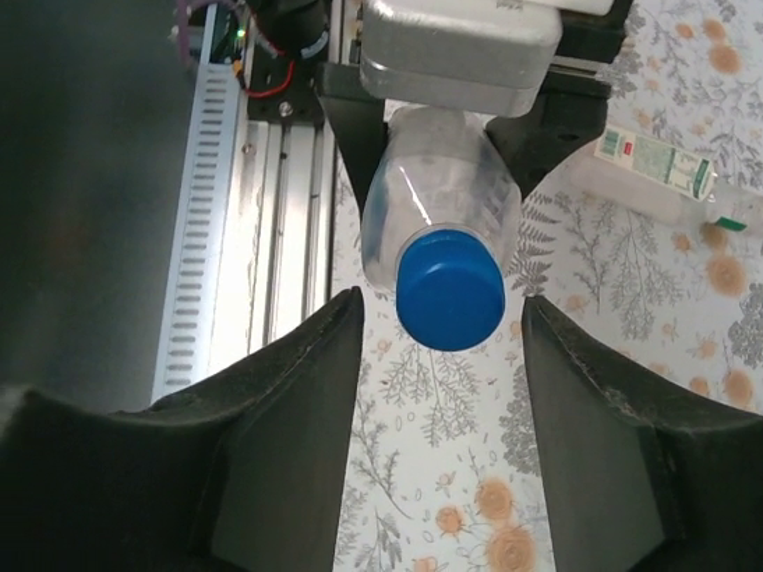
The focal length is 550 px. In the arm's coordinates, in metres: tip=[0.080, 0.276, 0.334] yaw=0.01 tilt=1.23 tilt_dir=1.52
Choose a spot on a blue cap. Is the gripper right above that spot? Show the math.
Blue cap: at (449, 286)
Spot straight below the gripper: (442, 305)
Error right in the picture ≈ 0.001 m
Error up in the picture ≈ 0.004 m
Picture right, in the arm's axes = (cos(yaw), sin(yaw)) = (cos(0.01), sin(0.01)) = (1.000, 0.010)
Picture up, in the arm's axes = (-sin(yaw), cos(yaw)) = (-0.010, 1.000)
Move = error right × picture right + error up × picture up = 0.001 × (1.000, 0.010) + 0.004 × (-0.010, 1.000) = (0.001, 0.004) m
Target = tip + move = (0.080, 0.276) + (0.001, 0.004) = (0.081, 0.280) m
Length of the move = √(0.001² + 0.004²) = 0.004 m
Lined up (within 0.02 m)? 0.004 < 0.02, so yes
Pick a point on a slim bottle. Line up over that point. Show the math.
Slim bottle: at (670, 168)
Spot straight below the gripper: (442, 305)
Error right in the picture ≈ 0.246 m
Error up in the picture ≈ 0.198 m
Picture right, in the arm's axes = (cos(yaw), sin(yaw)) = (cos(0.01), sin(0.01)) = (1.000, 0.010)
Picture up, in the arm's axes = (-sin(yaw), cos(yaw)) = (-0.010, 1.000)
Move = error right × picture right + error up × picture up = 0.246 × (1.000, 0.010) + 0.198 × (-0.010, 1.000) = (0.244, 0.200) m
Target = tip + move = (0.080, 0.276) + (0.244, 0.200) = (0.324, 0.476) m
Length of the move = √(0.244² + 0.200²) = 0.315 m
Already lined up (within 0.02 m)? 0.315 ≥ 0.02, so no
